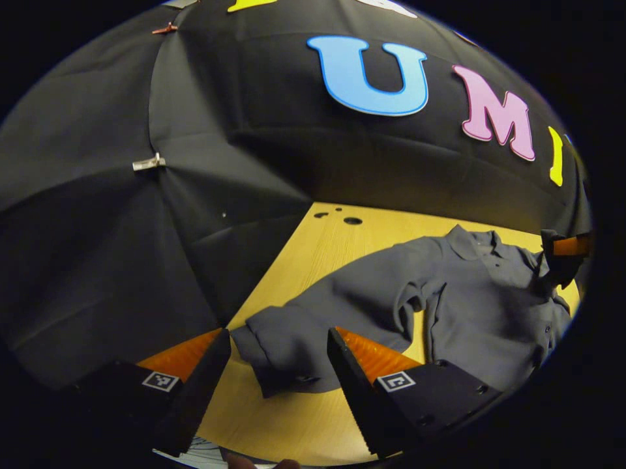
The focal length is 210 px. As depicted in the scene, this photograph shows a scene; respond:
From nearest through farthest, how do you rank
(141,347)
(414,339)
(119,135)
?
(414,339) → (119,135) → (141,347)

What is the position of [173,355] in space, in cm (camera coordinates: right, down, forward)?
(-7.5, 7.9, 7.9)

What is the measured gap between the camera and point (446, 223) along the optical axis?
0.584 metres

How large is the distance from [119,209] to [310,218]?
0.515m

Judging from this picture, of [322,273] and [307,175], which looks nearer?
[322,273]

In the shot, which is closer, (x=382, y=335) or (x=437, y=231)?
(x=382, y=335)

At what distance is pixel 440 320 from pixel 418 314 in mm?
38

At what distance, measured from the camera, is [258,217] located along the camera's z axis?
0.654 metres

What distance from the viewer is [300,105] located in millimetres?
462

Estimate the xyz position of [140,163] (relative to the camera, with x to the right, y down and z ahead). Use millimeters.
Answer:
(-421, -211, 362)

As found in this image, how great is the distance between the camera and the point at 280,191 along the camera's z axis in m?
0.656

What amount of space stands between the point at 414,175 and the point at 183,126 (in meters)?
0.701

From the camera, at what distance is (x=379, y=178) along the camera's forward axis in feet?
1.946

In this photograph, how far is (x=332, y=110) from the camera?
463 millimetres

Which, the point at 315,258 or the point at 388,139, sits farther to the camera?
the point at 388,139

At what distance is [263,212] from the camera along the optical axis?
65.5 cm

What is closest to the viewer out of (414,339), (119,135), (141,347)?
(414,339)

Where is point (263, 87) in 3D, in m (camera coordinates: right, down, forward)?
(-0.111, -0.461, 0.426)

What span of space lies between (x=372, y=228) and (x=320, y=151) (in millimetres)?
287

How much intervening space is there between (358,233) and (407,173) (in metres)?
0.272

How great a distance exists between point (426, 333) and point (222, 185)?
2.076ft

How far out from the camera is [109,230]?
0.312 meters

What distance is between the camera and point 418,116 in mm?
429
